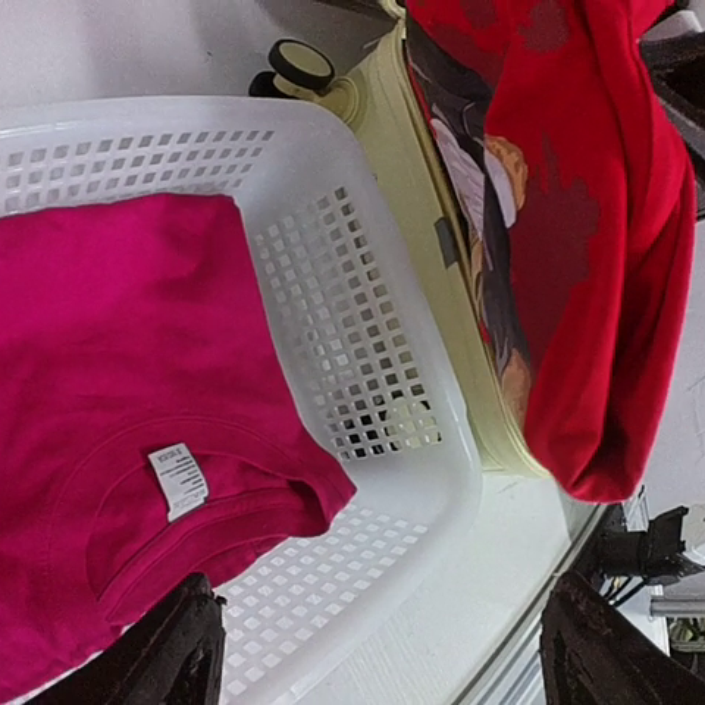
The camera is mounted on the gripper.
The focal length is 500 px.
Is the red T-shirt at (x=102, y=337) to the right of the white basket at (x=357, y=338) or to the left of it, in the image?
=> left
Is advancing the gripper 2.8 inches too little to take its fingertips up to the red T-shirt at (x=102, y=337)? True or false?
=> true
